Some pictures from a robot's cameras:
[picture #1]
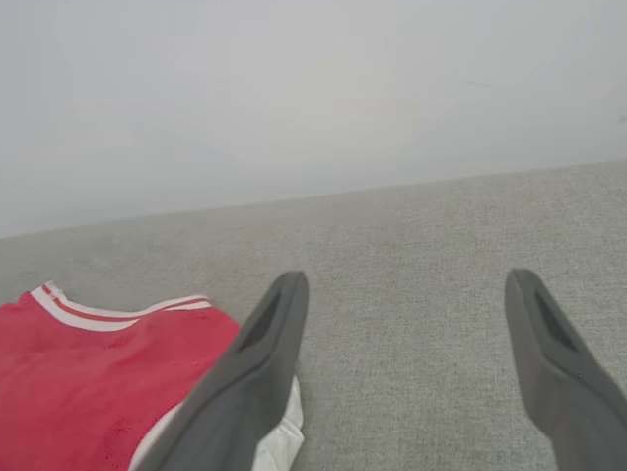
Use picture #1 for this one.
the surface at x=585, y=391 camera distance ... 3 inches.
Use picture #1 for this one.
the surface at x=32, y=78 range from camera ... 24 inches.
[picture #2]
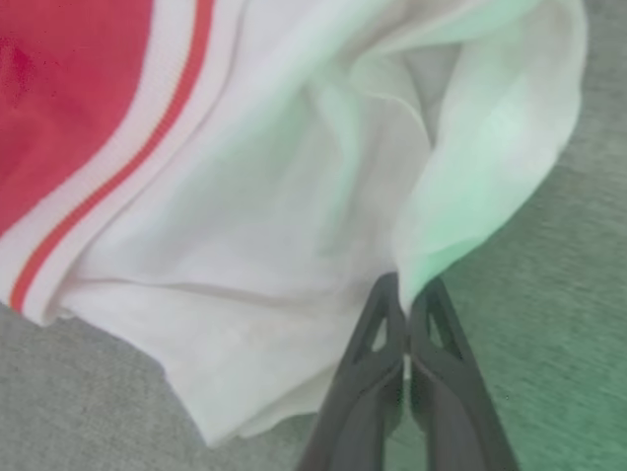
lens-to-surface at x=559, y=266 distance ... 4 inches.
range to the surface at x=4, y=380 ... 6 inches.
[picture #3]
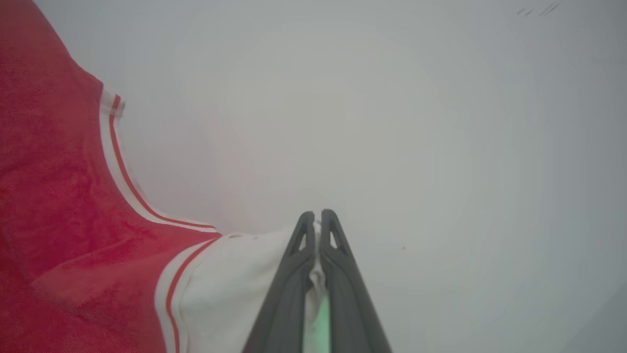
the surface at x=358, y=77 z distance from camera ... 13 inches.
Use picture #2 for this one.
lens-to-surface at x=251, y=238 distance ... 4 inches.
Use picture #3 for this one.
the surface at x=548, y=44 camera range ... 11 inches.
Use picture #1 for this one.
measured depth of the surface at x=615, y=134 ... 19 inches.
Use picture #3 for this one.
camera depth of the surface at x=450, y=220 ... 14 inches.
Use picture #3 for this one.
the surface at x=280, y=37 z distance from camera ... 13 inches.
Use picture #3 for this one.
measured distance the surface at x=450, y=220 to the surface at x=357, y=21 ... 12 inches.
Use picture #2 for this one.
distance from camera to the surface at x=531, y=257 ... 4 inches.
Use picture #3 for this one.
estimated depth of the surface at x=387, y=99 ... 13 inches.
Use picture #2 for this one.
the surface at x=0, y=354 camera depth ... 6 inches.
